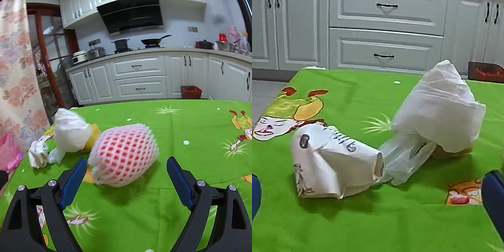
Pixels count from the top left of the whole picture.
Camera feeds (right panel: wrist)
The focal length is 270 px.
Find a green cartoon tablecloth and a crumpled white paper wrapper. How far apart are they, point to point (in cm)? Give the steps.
Green cartoon tablecloth: at (373, 232), depth ≈ 19.4 cm
Crumpled white paper wrapper: at (333, 164), depth ≈ 21.3 cm
Difference in the image plane ≈ 6.0 cm
Depth difference = 21.3 - 19.4 = 1.9 cm
Straight-line distance = √(difference in the image plane² + depth difference²) = √(6.0² + 1.9²) = 6.3 cm
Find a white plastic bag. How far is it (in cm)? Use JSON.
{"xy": [438, 114], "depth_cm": 23.1}
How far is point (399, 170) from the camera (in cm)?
24.0
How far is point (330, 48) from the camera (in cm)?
174.7
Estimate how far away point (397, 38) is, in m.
1.666
